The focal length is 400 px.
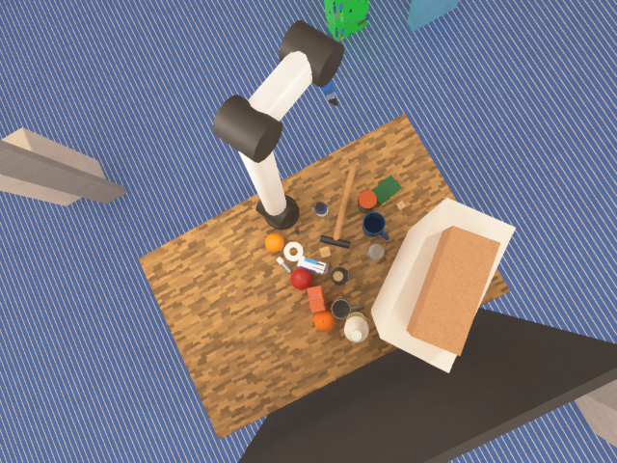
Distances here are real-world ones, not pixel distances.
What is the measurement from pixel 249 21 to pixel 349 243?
72.08 inches

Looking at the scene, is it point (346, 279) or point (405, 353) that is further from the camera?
point (405, 353)

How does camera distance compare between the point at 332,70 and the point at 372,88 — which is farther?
the point at 372,88

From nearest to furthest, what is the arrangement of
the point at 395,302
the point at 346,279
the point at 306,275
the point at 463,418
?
1. the point at 395,302
2. the point at 463,418
3. the point at 346,279
4. the point at 306,275

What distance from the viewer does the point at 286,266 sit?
1.465 meters

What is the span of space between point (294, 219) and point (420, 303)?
0.749m

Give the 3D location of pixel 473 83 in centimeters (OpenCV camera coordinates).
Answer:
(95.9, -85.9, 232.6)

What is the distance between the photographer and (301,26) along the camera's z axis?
0.848 metres

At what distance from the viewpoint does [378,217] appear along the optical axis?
4.709 feet

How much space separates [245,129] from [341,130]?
5.506 feet

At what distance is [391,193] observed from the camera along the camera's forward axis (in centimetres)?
143.4

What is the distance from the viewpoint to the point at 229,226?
1528mm

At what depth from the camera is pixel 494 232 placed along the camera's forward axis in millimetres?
845

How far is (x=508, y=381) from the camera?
102.0 centimetres

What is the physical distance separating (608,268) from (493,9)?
1.606 m

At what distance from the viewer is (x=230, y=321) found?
1.488 metres

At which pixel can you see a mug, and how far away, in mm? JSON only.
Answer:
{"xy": [342, 308], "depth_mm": 1441}

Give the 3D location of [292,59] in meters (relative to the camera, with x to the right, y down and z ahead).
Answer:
(-0.033, -0.360, 0.839)

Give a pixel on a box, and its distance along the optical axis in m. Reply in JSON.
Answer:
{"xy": [316, 299], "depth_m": 1.370}
